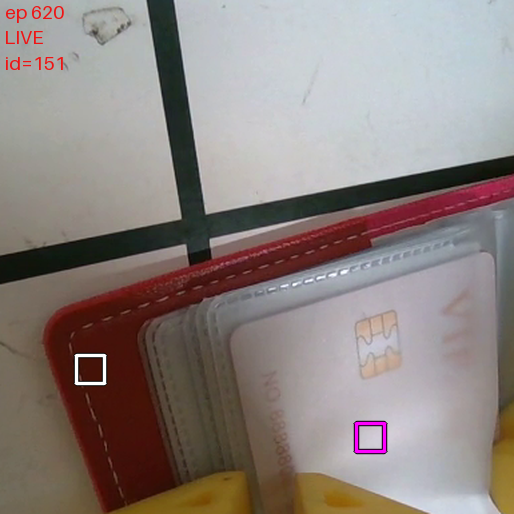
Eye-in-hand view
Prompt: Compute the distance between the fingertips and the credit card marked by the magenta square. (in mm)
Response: 22mm.

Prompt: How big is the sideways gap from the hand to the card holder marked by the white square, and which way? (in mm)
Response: Left by 27mm.

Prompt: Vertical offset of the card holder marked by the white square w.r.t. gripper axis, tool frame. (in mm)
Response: Up by 28mm.

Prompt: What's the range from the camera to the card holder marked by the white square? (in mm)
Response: 79mm.

